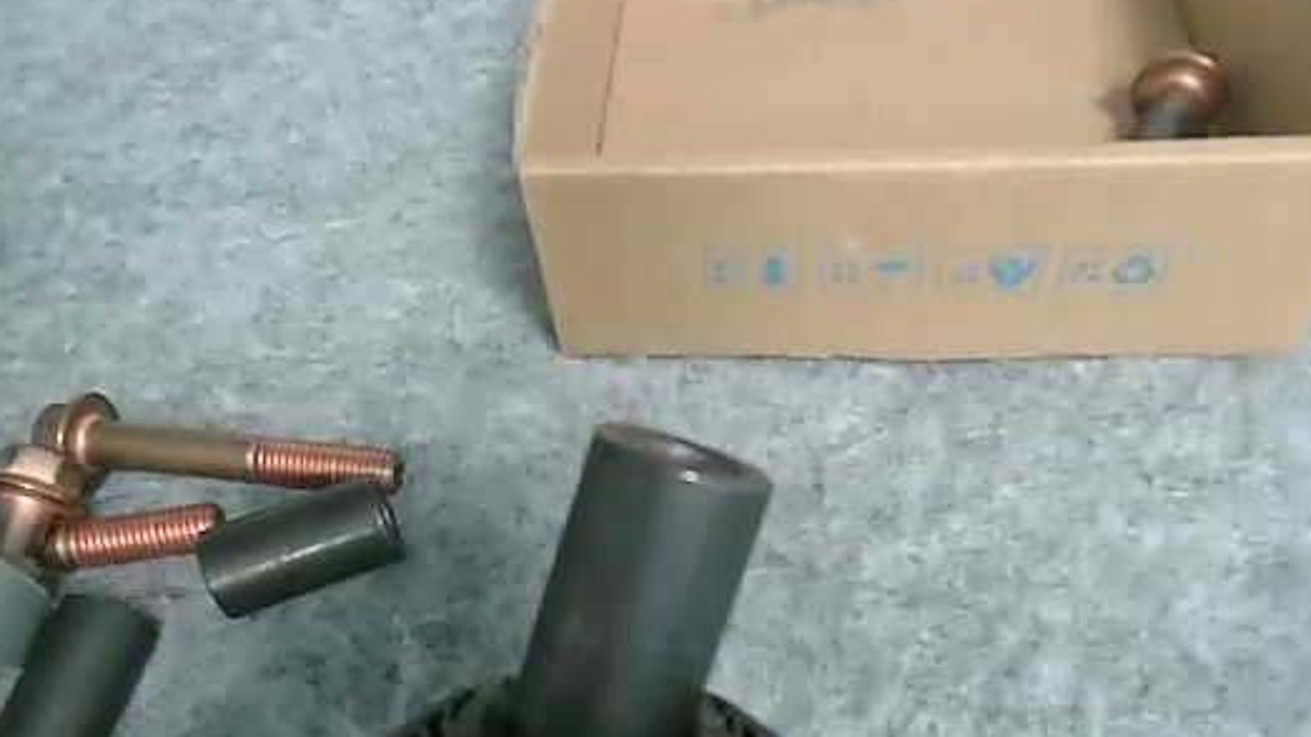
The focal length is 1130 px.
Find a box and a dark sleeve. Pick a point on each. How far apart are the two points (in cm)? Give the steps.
Box: at (953, 266), depth ≈ 21.5 cm
Dark sleeve: at (640, 607), depth ≈ 11.1 cm
Offset across the image ≈ 8.0 cm
Depth offset = 21.5 − 11.1 = 10.4 cm
Straight-line distance = √(offset across the image² + depth offset²) = √(8.0² + 10.4²) = 13.1 cm
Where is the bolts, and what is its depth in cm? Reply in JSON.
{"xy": [229, 452], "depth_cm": 22.7}
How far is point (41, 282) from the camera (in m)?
0.274
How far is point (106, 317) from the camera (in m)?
0.266
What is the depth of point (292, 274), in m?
0.269
